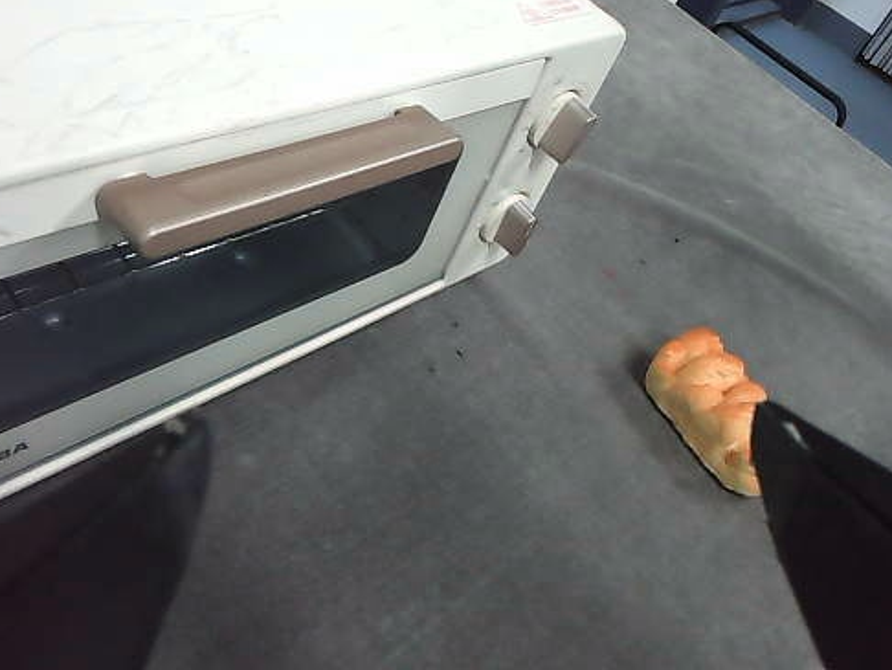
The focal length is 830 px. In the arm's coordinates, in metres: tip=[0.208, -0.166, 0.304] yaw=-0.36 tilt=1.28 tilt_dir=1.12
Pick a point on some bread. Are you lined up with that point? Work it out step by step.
Bread: at (713, 406)
Spot straight below the gripper: below the image
Error right in the image ~ 0.216 m
Error up in the image ~ 0.252 m
Image right, in the arm's axes = (cos(yaw), sin(yaw)) = (cos(-0.36), sin(-0.36)) = (0.936, -0.352)
Image up, in the arm's axes = (-sin(yaw), cos(yaw)) = (0.352, 0.936)
Move = error right * image right + error up * image up = 0.216 * (0.936, -0.352) + 0.252 * (0.352, 0.936) = (0.291, 0.160) m
New position = tip + move = (0.208, -0.166) + (0.291, 0.160) = (0.499, -0.006) m
Length of the move = sqrt(0.291**2 + 0.160**2) = 0.332 m
Lined up (within 0.02 m)? 0.332 >= 0.02, so no
